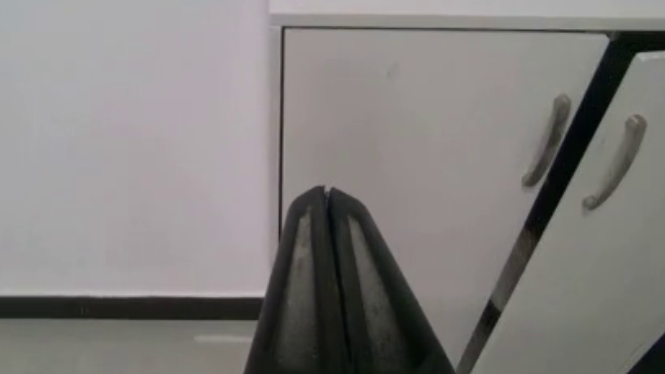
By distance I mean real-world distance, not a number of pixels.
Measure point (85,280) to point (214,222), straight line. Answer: 327 millimetres
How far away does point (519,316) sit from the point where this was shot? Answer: 731 millimetres
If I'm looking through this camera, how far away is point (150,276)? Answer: 1069 millimetres
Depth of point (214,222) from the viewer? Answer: 985 millimetres
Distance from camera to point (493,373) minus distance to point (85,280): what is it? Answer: -230 millimetres
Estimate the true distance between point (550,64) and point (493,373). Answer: 529 millimetres
